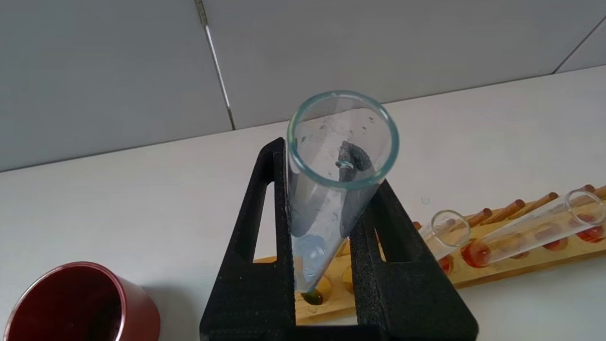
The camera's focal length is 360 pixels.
Question: the spot at (218, 32) further from lens than the spot at (442, 310)
Answer: Yes.

Question: the spot at (513, 82) further from lens than the spot at (167, 77)
Answer: Yes.

Question: the spot at (237, 274) further from lens than the spot at (254, 47)
Answer: No.

Question: Give me the depth of the spot at (466, 158).
Answer: 40.8 centimetres.

Question: In three-dimensional space, how far apart are the spot at (466, 158) and the spot at (513, 82)?
Answer: 13.6 centimetres.

